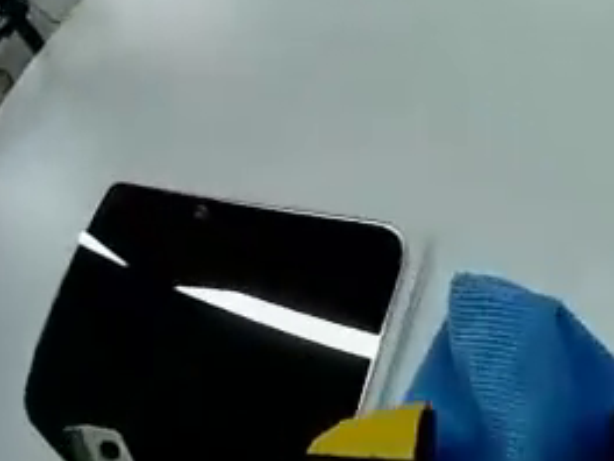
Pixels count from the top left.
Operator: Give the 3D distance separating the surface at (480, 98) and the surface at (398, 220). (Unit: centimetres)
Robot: 6.8 cm
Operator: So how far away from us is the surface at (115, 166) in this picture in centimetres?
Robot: 32.6 cm
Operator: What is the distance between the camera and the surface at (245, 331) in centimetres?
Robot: 18.9 cm
